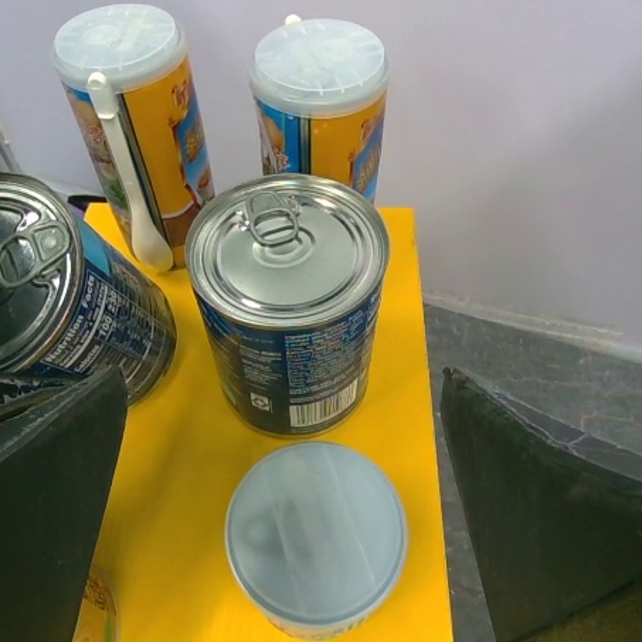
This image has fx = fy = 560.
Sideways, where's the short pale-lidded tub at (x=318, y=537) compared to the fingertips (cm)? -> 1.3 centimetres to the right
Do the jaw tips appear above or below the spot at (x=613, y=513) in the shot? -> Above
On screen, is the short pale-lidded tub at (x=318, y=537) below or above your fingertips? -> Below
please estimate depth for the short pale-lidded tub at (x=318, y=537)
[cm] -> Approx. 20.3 centimetres
